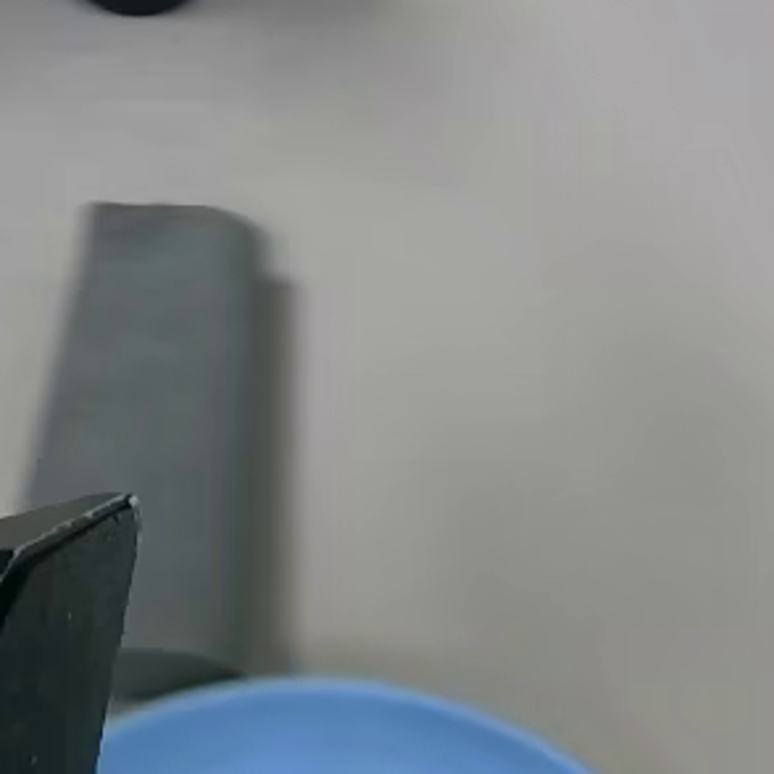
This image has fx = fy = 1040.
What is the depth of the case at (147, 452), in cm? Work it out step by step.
Real span ≈ 6.6 cm
Endpoints: (33, 451), (286, 454)
Span in the image = √((286 - 33)² + (454 - 451)²) = 253 px
Depth = focal length × real span / span in the image = 1040 × 6.6 / 253 = 27.1 cm
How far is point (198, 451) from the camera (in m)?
0.263
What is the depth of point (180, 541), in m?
0.246
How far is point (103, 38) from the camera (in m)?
0.406
